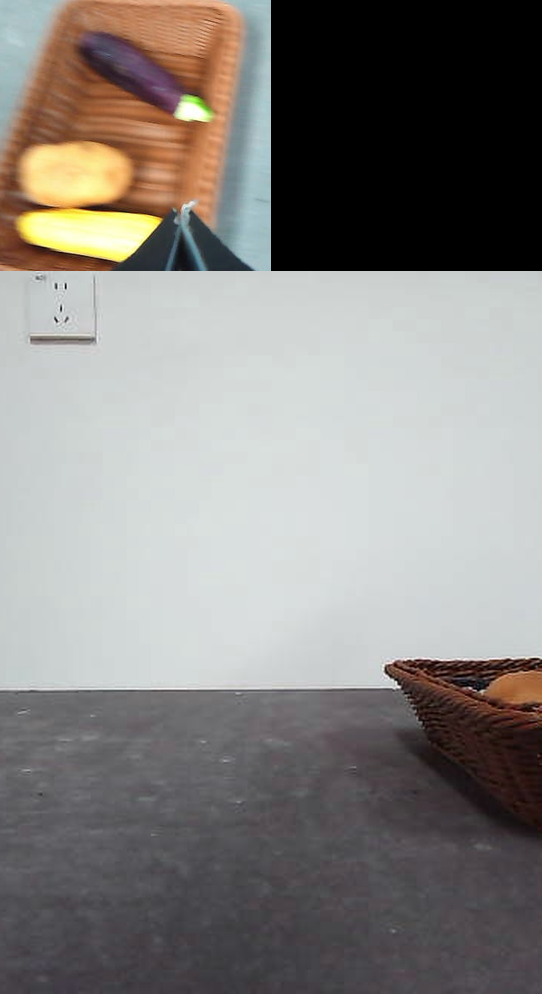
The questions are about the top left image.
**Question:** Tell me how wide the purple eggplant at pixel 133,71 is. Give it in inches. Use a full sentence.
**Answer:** To fit around the purple eggplant at pixel 133,71, the fingers should spread 1.5 in.

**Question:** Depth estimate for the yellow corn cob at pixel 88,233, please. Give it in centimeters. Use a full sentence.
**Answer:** The z-distance from the camera to the yellow corn cob at pixel 88,233 is 31.3 cm.

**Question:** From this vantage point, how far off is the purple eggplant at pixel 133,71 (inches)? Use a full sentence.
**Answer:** The estimated depth of the purple eggplant at pixel 133,71 from the camera is 14.6 in.

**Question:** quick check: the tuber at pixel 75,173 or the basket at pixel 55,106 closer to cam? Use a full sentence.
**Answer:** Checking the tuber at pixel 75,173 against the basket at pixel 55,106, the one with less depth is the tuber.

